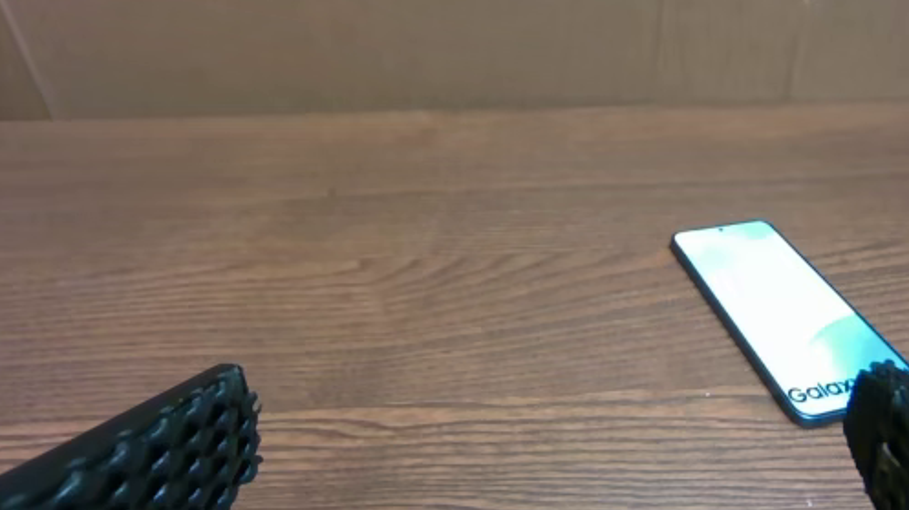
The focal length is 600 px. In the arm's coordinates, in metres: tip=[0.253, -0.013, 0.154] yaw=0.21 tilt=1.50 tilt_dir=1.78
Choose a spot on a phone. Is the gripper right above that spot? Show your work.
Phone: at (809, 342)
Where the gripper would land: below the image
Error right in the image ≈ 0.149 m
Error up in the image ≈ 0.171 m
Image right, in the arm's axes = (cos(yaw), sin(yaw)) = (cos(0.21), sin(0.21)) = (0.978, 0.208)
Image up, in the arm's axes = (-sin(yaw), cos(yaw)) = (-0.208, 0.978)
Move = error right × image right + error up × image up = 0.149 × (0.978, 0.208) + 0.171 × (-0.208, 0.978) = (0.110, 0.198) m
Goal = tip + move = (0.253, -0.013) + (0.110, 0.198) = (0.363, 0.185) m
Distance to move = √(0.110² + 0.198²) = 0.227 m
Lined up (within 0.02 m)? 0.227 ≥ 0.02, so no
